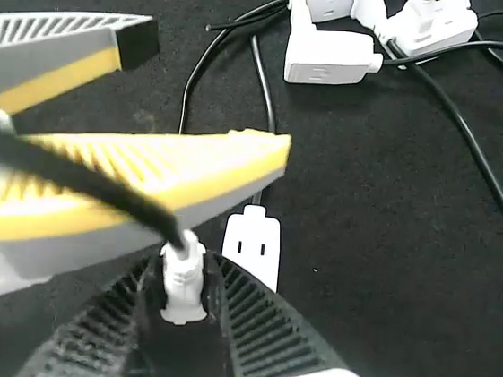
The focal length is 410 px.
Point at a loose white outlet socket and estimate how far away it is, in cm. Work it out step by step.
Pixel: (251, 244)
Edges: (222, 244), (279, 249)
Size in the image = √((279 − 222)² + (249 − 244)²) = 57 px
Physical size ≈ 3.0 cm
Depth = focal length × physical size ÷ size in the image = 410 × 3.0 ÷ 57 = 21.6 cm
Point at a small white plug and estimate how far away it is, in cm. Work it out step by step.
Pixel: (182, 284)
Edges: (164, 277), (203, 276)
Size in the image = √((203 − 164)² + (277 − 276)²) = 39 px
Physical size ≈ 1.2 cm
Depth = focal length × physical size ÷ size in the image = 410 × 1.2 ÷ 39 = 12.6 cm
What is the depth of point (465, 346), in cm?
20.6
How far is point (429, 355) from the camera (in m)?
0.206
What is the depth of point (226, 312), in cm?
10.3
